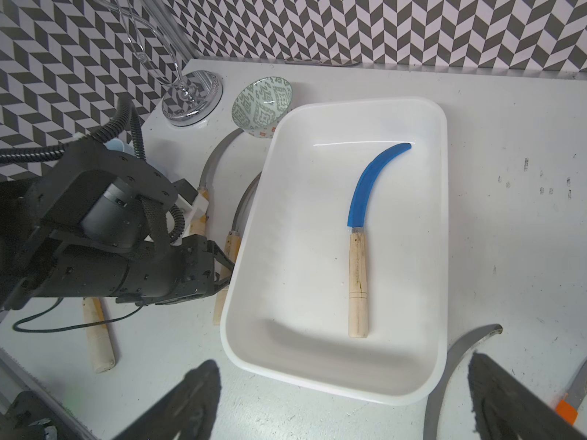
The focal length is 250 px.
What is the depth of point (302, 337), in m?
0.32
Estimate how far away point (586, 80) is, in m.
0.38
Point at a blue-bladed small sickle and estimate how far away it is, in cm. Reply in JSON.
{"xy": [358, 236], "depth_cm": 34.1}
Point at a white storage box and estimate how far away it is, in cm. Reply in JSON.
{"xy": [301, 266], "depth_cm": 35.7}
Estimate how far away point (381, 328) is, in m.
0.30
